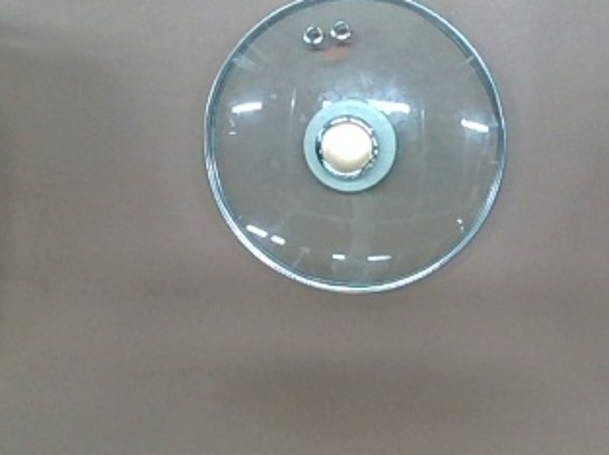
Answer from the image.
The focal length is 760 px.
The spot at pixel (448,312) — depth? 0.614m
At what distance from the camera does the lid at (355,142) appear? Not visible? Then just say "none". 0.567m
